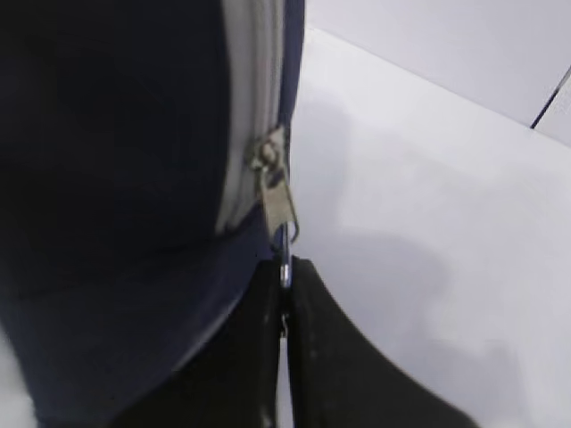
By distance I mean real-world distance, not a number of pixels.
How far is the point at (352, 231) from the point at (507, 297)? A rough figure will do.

9 cm.

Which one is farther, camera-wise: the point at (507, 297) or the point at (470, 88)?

The point at (470, 88).

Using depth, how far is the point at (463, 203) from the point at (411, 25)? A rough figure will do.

19 cm.

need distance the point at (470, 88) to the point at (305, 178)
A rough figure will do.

20 cm.

